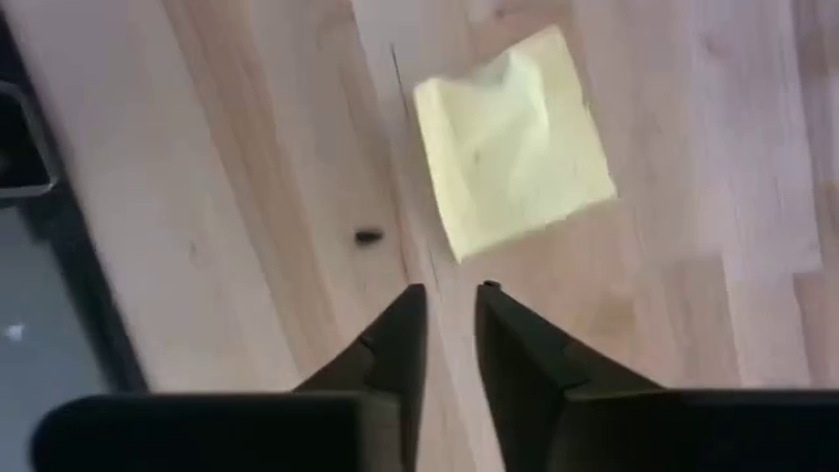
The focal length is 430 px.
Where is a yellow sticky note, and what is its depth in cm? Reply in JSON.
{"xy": [514, 150], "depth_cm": 18.4}
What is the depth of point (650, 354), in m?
0.201
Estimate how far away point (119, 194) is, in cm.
19.0
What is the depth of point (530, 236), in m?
0.192
